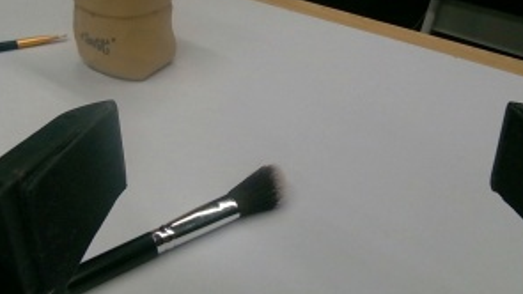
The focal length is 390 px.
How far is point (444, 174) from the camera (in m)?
0.257
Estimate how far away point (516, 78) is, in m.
0.379
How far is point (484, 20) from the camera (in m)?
1.535
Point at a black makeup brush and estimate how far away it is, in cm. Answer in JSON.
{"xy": [256, 195], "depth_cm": 21.3}
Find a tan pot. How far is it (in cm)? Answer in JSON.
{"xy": [124, 41], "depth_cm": 30.3}
